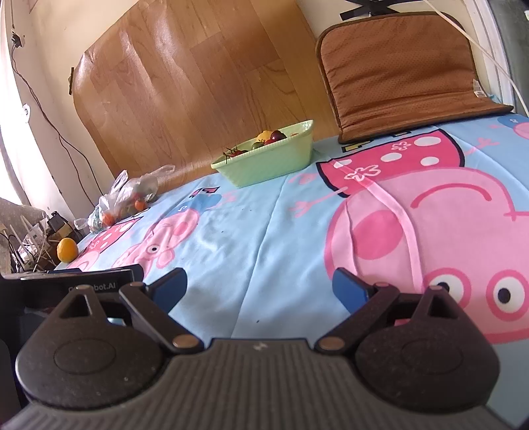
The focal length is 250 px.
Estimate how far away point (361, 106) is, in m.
0.456
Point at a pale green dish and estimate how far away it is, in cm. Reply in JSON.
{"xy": [287, 155], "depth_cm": 34.7}
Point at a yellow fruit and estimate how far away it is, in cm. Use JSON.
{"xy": [66, 248], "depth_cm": 47.9}
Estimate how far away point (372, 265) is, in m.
0.150
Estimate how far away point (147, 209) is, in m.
0.582
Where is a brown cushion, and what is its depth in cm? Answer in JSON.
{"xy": [397, 72], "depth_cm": 39.1}
